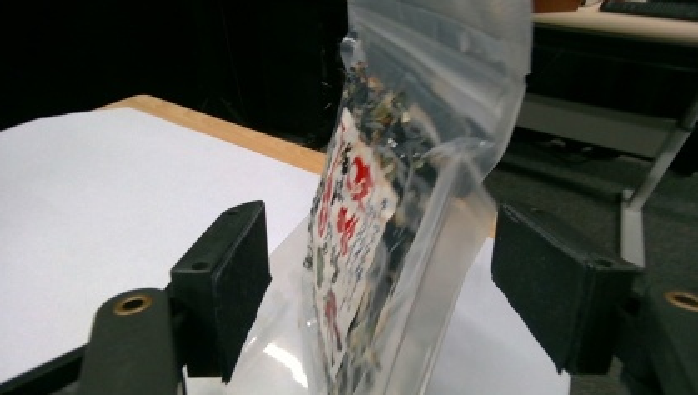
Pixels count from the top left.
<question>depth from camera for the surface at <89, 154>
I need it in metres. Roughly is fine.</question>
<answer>0.50</answer>
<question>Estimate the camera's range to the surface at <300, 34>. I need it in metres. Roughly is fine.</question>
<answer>1.58</answer>
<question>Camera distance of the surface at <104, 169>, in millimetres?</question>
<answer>471</answer>
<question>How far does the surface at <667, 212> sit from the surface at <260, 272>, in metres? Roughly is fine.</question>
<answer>2.02</answer>
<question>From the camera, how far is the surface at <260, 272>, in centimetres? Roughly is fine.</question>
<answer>9</answer>
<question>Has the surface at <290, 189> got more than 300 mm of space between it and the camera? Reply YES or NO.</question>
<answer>YES</answer>
